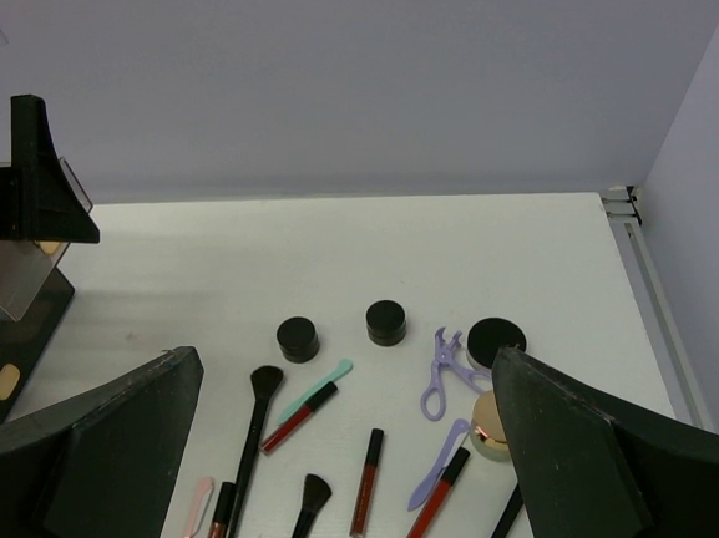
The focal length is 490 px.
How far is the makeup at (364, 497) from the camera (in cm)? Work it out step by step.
True size ≈ 10.3 cm
Endpoints: (357, 537), (378, 428)
Size in the image = sqrt((378 - 357)^2 + (537 - 428)^2) = 111 px
Depth = focal length * true size / size in the image = 490 * 10.3 / 111 = 45.5 cm
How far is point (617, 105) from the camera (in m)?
0.613
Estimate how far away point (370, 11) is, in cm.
55.5
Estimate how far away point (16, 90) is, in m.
0.688
